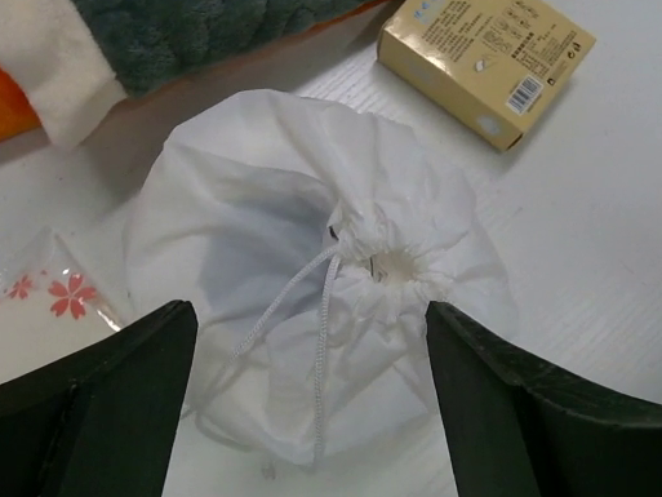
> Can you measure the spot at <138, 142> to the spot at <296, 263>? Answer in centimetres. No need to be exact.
15 centimetres
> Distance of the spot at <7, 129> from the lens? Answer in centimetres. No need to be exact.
25 centimetres
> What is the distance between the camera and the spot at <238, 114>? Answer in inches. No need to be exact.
7 inches
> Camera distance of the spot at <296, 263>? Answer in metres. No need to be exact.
0.17 metres
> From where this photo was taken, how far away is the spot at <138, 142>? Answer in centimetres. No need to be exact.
27 centimetres
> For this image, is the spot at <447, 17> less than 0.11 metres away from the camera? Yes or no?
no
